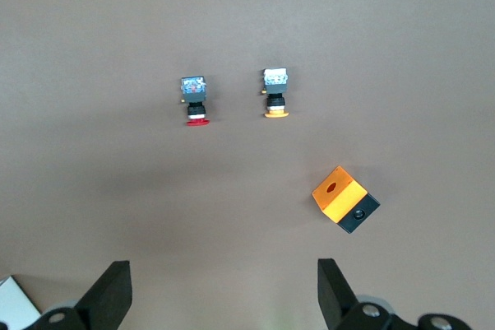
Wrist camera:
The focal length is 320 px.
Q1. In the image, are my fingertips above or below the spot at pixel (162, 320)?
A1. above

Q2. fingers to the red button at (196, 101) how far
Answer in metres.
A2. 0.371m

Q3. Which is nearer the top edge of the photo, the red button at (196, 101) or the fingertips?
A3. the red button at (196, 101)

